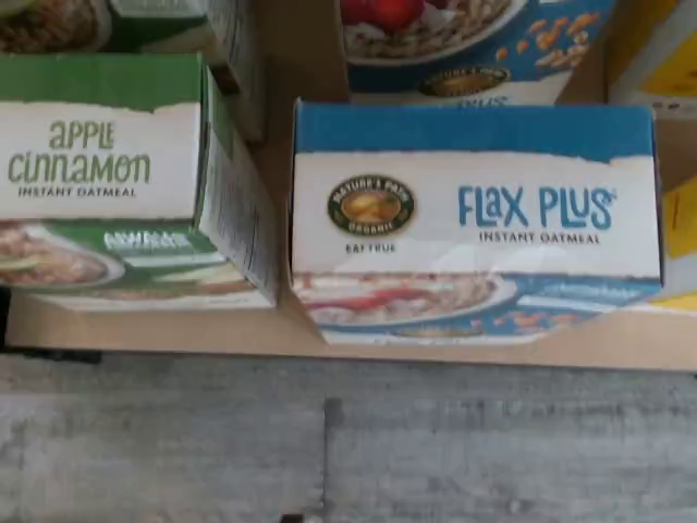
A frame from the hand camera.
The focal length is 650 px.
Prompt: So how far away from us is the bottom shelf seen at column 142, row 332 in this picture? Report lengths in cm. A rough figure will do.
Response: 42 centimetres

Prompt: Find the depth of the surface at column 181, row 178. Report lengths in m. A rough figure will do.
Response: 0.22 metres

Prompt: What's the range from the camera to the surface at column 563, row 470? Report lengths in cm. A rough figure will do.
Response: 47 centimetres

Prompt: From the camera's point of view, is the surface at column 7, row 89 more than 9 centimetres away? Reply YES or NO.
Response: YES

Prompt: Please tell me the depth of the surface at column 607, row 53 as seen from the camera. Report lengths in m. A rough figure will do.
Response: 0.44 metres

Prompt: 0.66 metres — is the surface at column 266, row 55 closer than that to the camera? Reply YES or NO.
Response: YES

